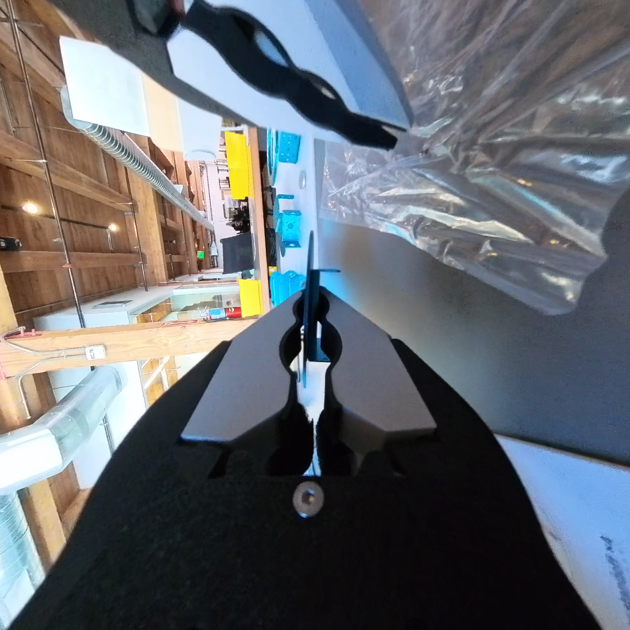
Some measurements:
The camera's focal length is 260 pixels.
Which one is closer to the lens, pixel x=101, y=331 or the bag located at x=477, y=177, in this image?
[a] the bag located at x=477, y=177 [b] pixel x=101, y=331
a
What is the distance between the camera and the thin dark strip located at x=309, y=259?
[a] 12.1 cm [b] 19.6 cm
a
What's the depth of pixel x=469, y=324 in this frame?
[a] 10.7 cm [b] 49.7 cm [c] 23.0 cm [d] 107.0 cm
a
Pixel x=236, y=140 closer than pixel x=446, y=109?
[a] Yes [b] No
b
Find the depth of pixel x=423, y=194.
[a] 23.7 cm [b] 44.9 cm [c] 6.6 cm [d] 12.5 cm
d
